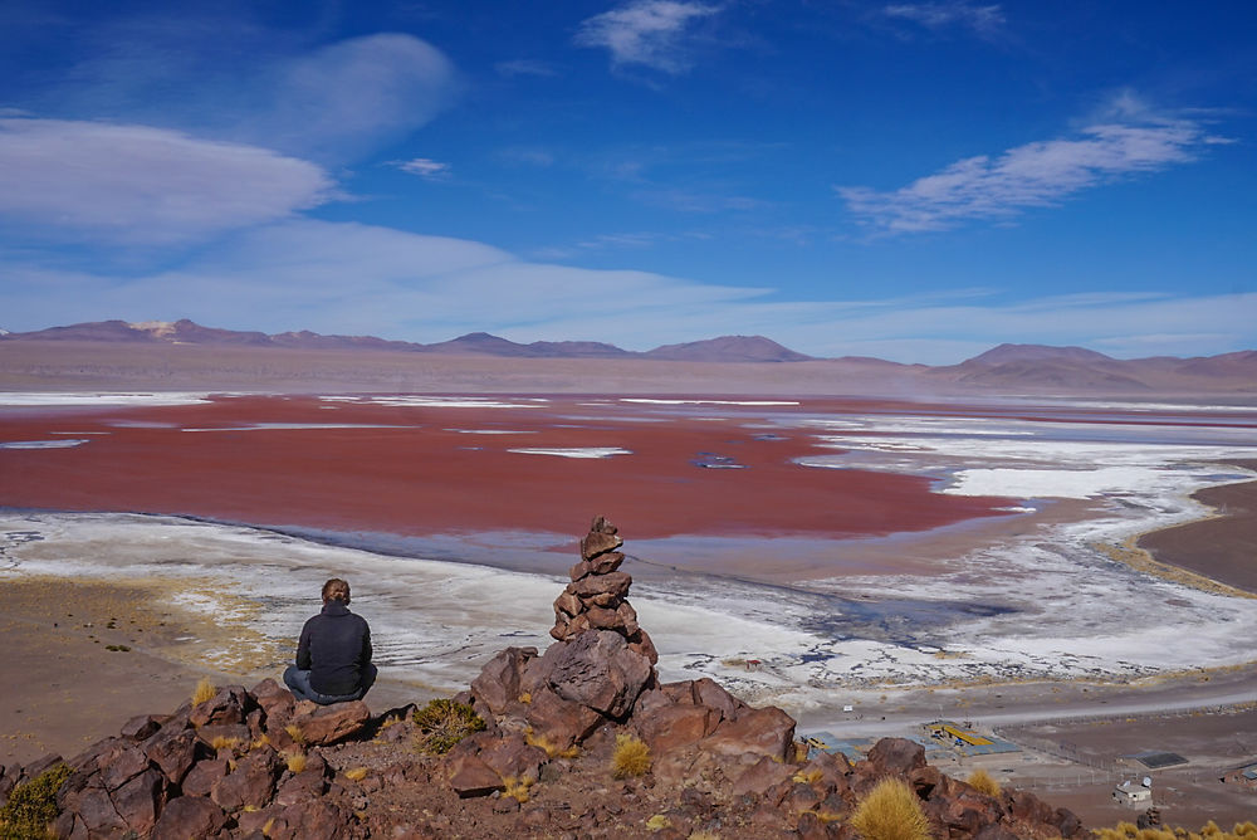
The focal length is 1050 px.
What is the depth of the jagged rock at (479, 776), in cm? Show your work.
Opposite edges: (448, 781), (503, 781)
Real size ≈ 38.7 cm
Size in pixels = 503 - 448 = 55 px
Distance = focal length × real size / size in pixels = 1050 × 38.7 / 55 = 738.8 cm
